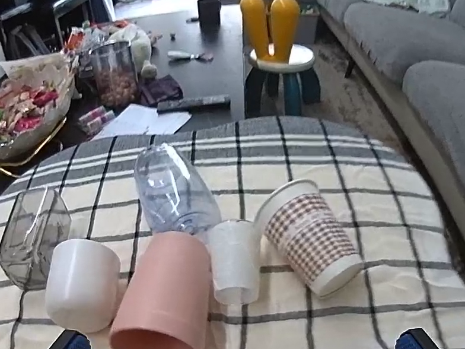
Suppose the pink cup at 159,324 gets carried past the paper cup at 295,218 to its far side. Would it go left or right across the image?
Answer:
right
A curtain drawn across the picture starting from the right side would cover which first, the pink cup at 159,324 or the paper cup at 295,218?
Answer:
the paper cup
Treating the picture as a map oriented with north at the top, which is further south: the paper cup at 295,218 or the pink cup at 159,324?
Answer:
the pink cup
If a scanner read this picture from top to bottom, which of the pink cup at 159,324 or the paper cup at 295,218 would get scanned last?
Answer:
the pink cup
